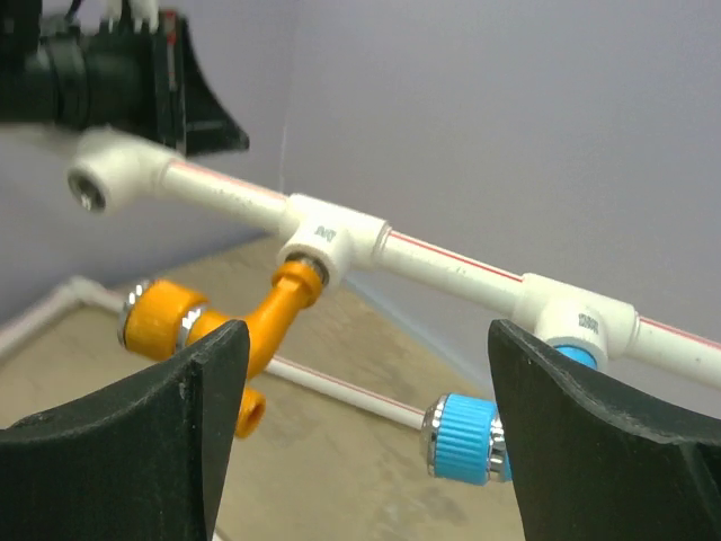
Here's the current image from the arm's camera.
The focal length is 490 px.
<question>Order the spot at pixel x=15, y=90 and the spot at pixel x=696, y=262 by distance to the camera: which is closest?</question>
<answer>spot at pixel x=15, y=90</answer>
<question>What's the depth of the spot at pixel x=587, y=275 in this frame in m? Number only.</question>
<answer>0.582</answer>
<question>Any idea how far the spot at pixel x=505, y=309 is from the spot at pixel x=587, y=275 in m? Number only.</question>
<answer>0.360</answer>
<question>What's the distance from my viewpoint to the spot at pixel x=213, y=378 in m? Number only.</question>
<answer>0.116</answer>
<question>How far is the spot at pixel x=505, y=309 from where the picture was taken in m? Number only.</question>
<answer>0.277</answer>
